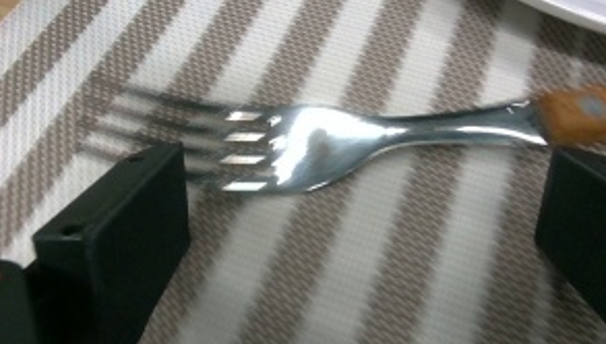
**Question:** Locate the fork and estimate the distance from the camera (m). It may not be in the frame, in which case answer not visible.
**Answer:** (336, 137), 0.113 m

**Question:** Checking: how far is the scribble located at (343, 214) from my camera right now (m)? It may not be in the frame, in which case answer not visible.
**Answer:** not visible

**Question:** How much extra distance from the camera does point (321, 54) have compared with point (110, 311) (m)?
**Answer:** ~0.059 m

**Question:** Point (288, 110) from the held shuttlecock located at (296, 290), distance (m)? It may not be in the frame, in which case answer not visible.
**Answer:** not visible

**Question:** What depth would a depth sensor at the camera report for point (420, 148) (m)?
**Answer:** ~0.112 m

